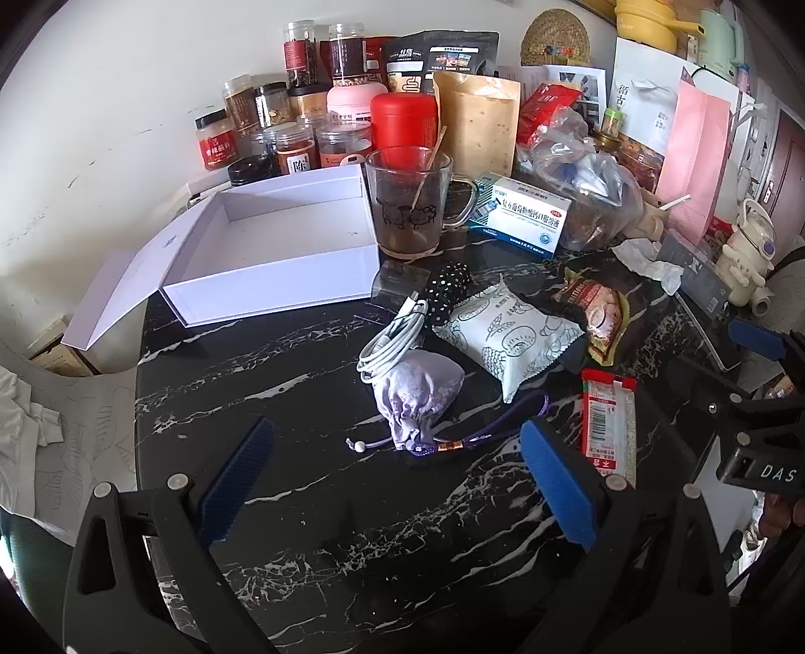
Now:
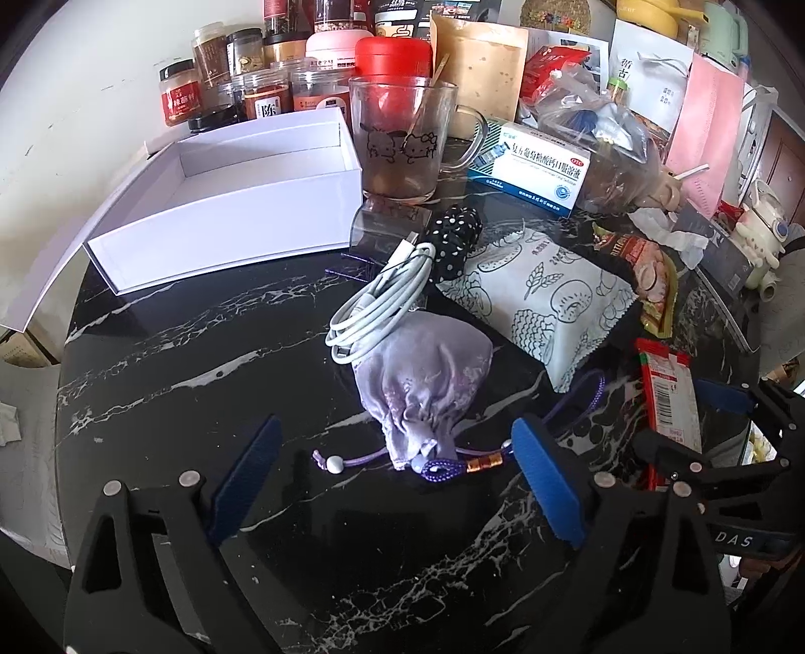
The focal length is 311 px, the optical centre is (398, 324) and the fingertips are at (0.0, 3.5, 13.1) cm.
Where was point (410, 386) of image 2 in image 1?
[405, 398]
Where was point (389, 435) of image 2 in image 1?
[393, 428]
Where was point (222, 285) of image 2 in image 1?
[276, 325]
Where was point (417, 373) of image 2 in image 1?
[410, 390]
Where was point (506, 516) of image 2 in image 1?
[469, 486]
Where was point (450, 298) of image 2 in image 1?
[441, 337]
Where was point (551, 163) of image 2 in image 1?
[535, 215]
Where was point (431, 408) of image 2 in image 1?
[417, 412]
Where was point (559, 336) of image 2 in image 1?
[508, 365]
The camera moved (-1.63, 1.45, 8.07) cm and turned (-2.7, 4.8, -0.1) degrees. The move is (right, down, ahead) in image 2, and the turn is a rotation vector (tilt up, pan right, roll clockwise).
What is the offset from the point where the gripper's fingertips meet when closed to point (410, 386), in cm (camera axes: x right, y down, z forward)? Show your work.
Same point in image 1: (405, 398)
Lens distortion: small
Corrected for the turn = (405, 398) rotated by (2.7, -4.8, 0.1) degrees = (379, 383)
Parallax in x = 379 - 410 = -31 px
Pixels from centre = 379 - 398 = -19 px
Depth = (focal length * move right - pixels from centre * move ahead) / parallax = (311 * (-1.63) - (-19) * 8.07) / (-31) = (-506.93 - (-153.33)) / (-31) = -353.6 / (-31) = 11.4 cm
Right of the camera = (x - centre x) * depth / focal length = (410 - 398) * 11.4 / 311 = 0.4 cm
Down from the camera = (y - centre y) * depth / focal length = (386 - 324) * 11.4 / 311 = 2.3 cm
From the fingertips = (right, down, depth) - fingertips = (0.4, 2.3, 11.4) - (0.0, 3.5, 13.1) = (0.4, -1.2, -1.7) cm
Would the fingertips close on that exact spot? maybe
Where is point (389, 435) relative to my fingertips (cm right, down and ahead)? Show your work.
Same point in image 1: (393, 428)
Lens distortion: small
Corrected for the turn = (393, 428) rotated by (2.7, -4.8, 0.1) degrees = (367, 412)
Parallax in y = 412 - 435 = -23 px
Pixels from centre = 412 - 324 = 88 px
Depth = (focal length * move down - pixels from centre * move ahead) / parallax = (311 * 1.45 - 88 * 8.07) / (-23) = (450.95 - 710.16) / (-23) = -259.21 / (-23) = 11.3 cm
Right of the camera ≈ -0.3 cm
Down from the camera ≈ 4.2 cm
From the fingertips = (right, down, depth) - fingertips = (-0.3, 4.2, 11.3) - (0.0, 3.5, 13.1) = (-0.3, 0.7, -1.8) cm
Would the fingertips close on that exact spot? yes
